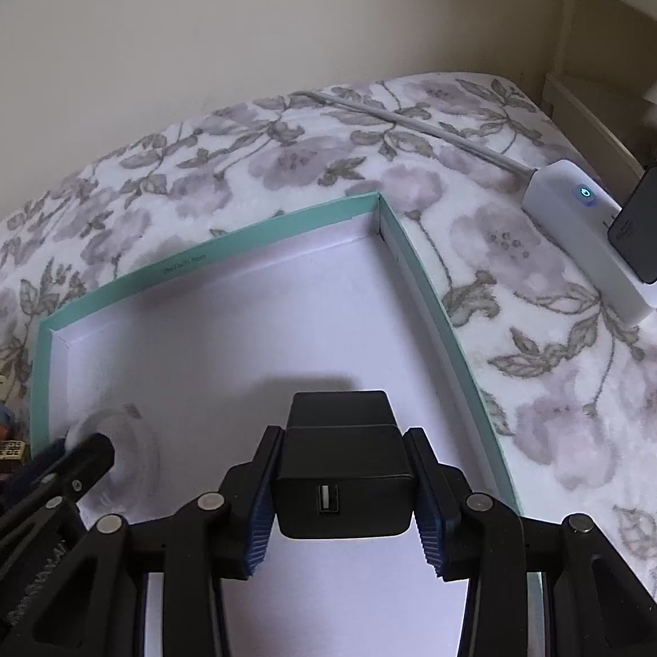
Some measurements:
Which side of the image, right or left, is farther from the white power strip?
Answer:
left
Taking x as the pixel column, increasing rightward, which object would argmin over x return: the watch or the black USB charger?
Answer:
the watch
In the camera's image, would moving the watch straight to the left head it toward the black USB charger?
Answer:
no
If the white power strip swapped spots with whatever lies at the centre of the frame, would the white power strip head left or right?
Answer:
left
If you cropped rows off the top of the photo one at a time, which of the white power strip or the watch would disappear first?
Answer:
the white power strip
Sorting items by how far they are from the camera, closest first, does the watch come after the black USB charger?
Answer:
yes
